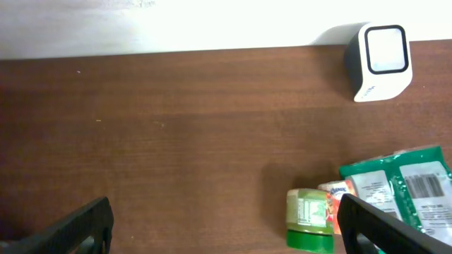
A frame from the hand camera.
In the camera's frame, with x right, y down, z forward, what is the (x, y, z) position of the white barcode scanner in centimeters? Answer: (26.5, -12.0, 39.9)
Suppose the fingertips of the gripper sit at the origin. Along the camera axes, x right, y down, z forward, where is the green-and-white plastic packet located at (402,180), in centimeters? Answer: (27.2, 4.9, 25.3)
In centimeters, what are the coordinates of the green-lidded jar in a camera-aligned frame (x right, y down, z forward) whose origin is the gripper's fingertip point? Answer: (11.5, 9.8, 22.3)
